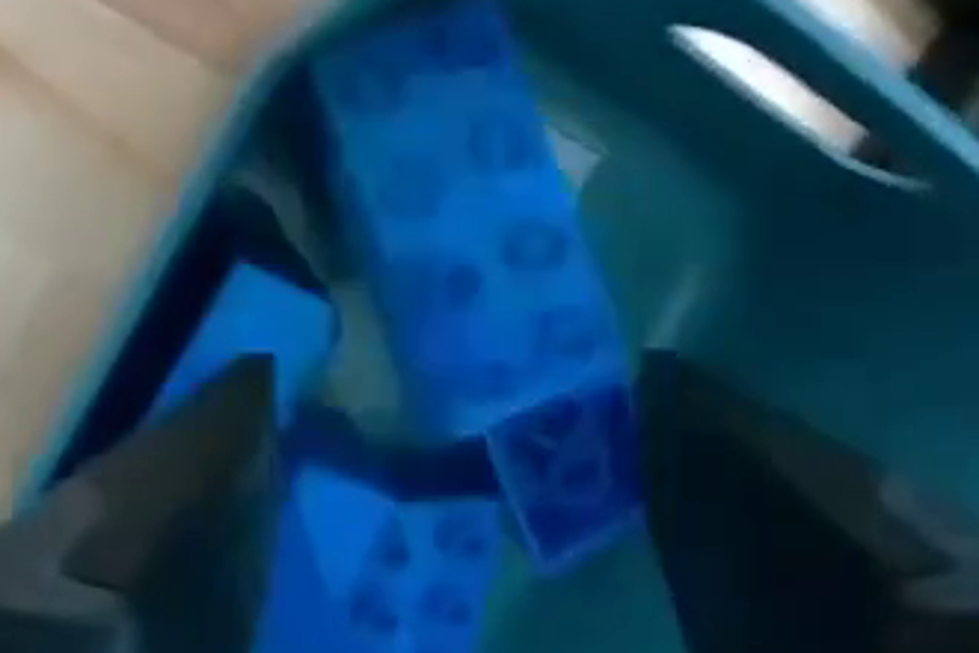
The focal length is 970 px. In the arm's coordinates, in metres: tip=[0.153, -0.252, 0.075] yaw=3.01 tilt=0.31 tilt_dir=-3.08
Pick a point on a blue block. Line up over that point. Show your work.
Blue block: at (452, 200)
Spot straight below the gripper: (297, 228)
Offset right in the picture: about 0.012 m
Offset up in the picture: about 0.015 m
Picture right, in the arm's axes = (cos(yaw), sin(yaw)) = (cos(3.01), sin(3.01)) = (-0.991, 0.131)
Picture up, in the arm's axes = (-sin(yaw), cos(yaw)) = (-0.131, -0.991)
Move = offset right * picture right + offset up * picture up = 0.012 * (-0.991, 0.131) + 0.015 * (-0.131, -0.991) = (-0.014, -0.013) m
Target = tip + move = (0.153, -0.252) + (-0.014, -0.013) = (0.139, -0.265) m
Length of the move = sqrt((-0.014)^2 + (-0.013)^2) = 0.019 m
Already lined up (within 0.02 m)? 0.019 < 0.02, so yes
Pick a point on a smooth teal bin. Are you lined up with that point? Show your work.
Smooth teal bin: at (894, 301)
Spot straight below the gripper: (297, 228)
Offset right in the picture: about 0.094 m
Offset up in the picture: about -0.010 m
Picture right, in the arm's axes = (cos(yaw), sin(yaw)) = (cos(3.01), sin(3.01)) = (-0.991, 0.131)
Picture up, in the arm's axes = (-sin(yaw), cos(yaw)) = (-0.131, -0.991)
Move = offset right * picture right + offset up * picture up = 0.094 * (-0.991, 0.131) + (-0.010) * (-0.131, -0.991) = (-0.092, 0.022) m
Target = tip + move = (0.153, -0.252) + (-0.092, 0.022) = (0.061, -0.230) m
Length of the move = sqrt((-0.092)^2 + 0.022^2) = 0.095 m
Lined up (within 0.02 m)? 0.095 >= 0.02, so no
